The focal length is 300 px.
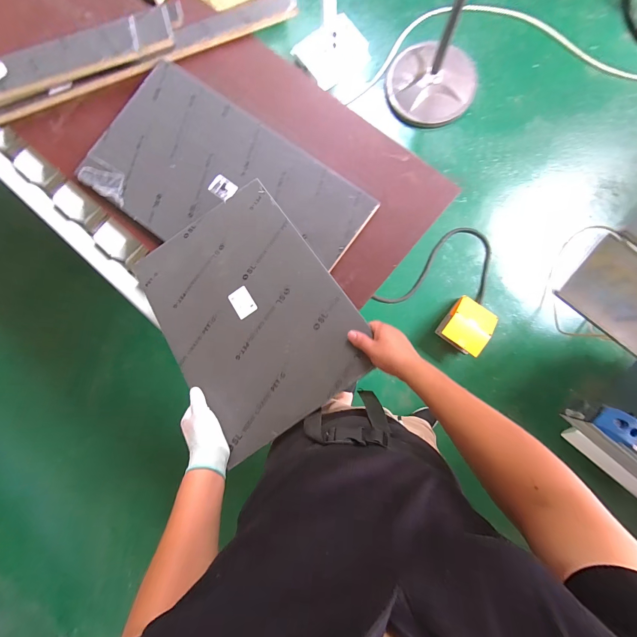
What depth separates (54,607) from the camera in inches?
56.44

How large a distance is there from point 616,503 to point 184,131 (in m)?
2.057

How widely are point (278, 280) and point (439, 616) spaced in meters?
0.526

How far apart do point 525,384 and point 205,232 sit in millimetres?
1518

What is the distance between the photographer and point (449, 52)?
1.347 m

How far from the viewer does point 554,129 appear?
4.778ft

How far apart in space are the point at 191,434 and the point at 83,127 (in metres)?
0.840

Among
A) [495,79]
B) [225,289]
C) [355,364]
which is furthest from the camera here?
[495,79]

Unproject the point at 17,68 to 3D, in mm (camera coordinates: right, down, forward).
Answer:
(-763, -632, 765)

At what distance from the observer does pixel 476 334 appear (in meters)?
1.278

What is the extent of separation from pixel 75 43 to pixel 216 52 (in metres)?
0.359

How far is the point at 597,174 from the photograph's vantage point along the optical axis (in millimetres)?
1424

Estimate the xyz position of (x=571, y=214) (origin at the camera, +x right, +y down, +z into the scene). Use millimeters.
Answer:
(1255, -518, 1500)

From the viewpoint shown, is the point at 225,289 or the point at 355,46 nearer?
the point at 225,289

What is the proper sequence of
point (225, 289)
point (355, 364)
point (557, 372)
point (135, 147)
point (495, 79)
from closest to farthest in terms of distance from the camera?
point (355, 364) < point (225, 289) < point (135, 147) < point (557, 372) < point (495, 79)

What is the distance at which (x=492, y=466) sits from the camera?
36.4 centimetres

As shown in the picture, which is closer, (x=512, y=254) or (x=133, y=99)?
(x=133, y=99)

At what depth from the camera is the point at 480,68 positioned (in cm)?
154.9

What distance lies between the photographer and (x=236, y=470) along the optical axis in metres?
0.536

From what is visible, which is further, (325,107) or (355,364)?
(325,107)

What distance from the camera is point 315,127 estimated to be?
30.12 inches

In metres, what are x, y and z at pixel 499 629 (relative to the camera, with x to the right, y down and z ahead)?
(0.106, 0.183, 0.178)

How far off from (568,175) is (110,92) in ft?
6.123
